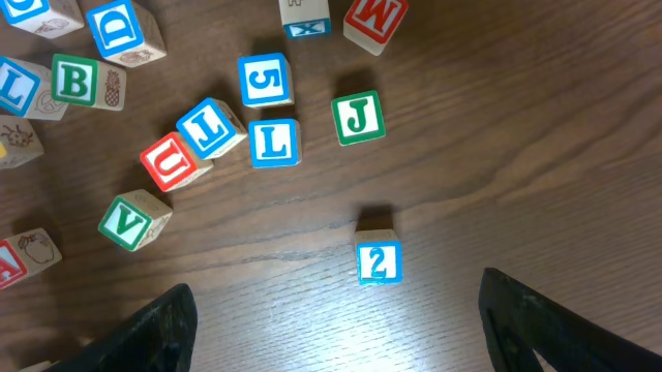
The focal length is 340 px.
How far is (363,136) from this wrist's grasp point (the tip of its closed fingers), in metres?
0.14

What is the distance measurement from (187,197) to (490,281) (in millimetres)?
223

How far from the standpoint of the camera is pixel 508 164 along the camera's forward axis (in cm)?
24.4

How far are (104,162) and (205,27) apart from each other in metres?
0.13

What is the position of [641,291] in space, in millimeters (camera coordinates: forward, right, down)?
(253, 238, 82)

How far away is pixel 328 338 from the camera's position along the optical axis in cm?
26.6

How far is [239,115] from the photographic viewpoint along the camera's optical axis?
0.24 m

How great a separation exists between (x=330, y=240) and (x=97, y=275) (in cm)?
18.8

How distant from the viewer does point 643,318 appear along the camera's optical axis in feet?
0.84

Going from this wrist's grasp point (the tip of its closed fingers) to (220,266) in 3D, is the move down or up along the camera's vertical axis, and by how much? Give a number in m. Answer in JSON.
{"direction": "down", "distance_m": 0.029}

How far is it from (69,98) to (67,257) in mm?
129

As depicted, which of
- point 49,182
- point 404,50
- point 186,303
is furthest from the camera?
point 49,182

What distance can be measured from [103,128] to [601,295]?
398mm

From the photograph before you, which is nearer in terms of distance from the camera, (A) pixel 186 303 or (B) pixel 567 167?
(A) pixel 186 303

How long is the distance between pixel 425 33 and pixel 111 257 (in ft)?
0.96

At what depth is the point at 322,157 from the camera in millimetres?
247

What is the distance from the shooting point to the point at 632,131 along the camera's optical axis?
0.24 m

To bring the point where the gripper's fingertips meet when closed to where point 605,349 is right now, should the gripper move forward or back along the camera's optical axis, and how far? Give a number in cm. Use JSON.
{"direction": "back", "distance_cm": 3.9}

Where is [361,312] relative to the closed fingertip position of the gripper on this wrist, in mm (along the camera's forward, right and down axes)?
(167, 27, 66)

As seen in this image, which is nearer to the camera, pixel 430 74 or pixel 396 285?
pixel 430 74

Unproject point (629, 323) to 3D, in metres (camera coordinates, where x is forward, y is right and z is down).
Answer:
(0.256, 0.232, 0.108)

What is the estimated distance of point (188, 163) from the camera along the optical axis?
22.0cm

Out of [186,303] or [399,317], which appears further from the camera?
[399,317]

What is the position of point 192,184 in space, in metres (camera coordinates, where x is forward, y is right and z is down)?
(0.253, -0.102, 0.000)

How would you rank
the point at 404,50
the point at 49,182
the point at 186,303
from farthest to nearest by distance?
the point at 49,182
the point at 404,50
the point at 186,303

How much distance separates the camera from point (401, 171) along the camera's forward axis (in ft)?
0.81

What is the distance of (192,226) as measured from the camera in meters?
0.26
